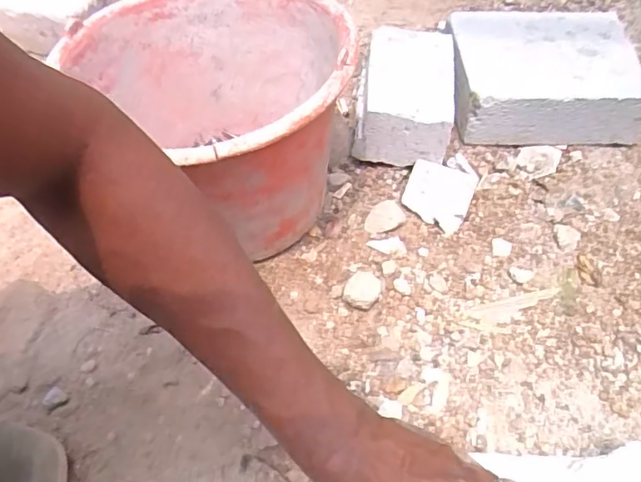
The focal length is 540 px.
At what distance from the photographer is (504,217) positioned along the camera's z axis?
0.602 m

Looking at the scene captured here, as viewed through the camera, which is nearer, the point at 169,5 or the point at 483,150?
the point at 169,5

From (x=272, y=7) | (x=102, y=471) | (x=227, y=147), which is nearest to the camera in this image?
(x=227, y=147)

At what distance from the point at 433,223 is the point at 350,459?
0.337 metres

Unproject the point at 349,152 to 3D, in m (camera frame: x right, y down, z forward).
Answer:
(0.036, -0.111, 0.676)

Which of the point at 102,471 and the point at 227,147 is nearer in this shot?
the point at 227,147

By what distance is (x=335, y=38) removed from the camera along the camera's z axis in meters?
0.507

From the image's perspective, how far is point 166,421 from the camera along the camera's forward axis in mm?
489

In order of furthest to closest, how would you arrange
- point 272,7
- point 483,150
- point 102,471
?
point 483,150, point 272,7, point 102,471

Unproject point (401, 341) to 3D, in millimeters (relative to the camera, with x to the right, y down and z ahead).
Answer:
(79, 97, 522)

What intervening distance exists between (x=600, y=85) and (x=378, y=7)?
1.290 ft

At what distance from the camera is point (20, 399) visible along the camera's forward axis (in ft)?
1.603

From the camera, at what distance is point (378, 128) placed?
60.9 centimetres

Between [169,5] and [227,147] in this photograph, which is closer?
[227,147]

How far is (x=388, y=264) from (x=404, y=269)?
18mm

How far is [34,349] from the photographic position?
1.716 ft

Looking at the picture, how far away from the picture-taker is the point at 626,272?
0.558m

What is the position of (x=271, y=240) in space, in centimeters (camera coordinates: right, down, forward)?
(-5.0, 0.0, 55.9)

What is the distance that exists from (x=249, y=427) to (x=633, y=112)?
54.5 cm

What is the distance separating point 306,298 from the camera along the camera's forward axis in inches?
21.90

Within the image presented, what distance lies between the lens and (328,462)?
0.323 m

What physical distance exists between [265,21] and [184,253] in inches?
14.69

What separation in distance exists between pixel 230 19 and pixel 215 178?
25.3cm
